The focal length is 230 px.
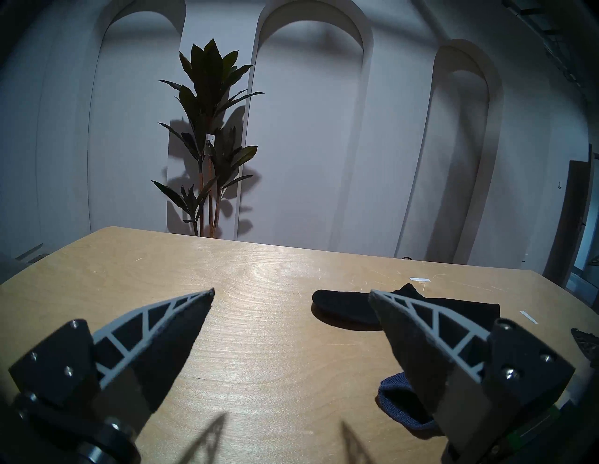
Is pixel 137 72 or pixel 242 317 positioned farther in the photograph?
pixel 137 72

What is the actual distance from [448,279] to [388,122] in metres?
1.449

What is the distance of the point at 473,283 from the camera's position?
0.449m

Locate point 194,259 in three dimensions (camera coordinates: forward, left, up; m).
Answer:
(0.381, 0.173, -0.050)

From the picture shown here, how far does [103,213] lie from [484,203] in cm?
327.0

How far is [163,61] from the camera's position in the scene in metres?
1.414

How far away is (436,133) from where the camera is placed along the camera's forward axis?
1.793m

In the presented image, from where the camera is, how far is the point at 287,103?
162.3cm

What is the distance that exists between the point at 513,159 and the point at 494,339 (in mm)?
2616

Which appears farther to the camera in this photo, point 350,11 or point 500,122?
point 500,122

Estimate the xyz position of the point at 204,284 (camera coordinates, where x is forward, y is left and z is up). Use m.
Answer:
(0.314, 0.129, -0.077)

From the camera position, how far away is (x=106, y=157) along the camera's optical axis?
1557mm

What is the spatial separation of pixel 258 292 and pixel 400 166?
5.496ft

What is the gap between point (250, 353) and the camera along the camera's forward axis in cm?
21.5

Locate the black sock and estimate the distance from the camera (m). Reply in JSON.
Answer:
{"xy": [344, 308], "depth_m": 0.287}

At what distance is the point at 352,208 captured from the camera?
1.712 m

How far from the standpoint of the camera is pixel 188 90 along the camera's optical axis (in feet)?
3.669

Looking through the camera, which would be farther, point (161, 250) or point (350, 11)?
point (350, 11)
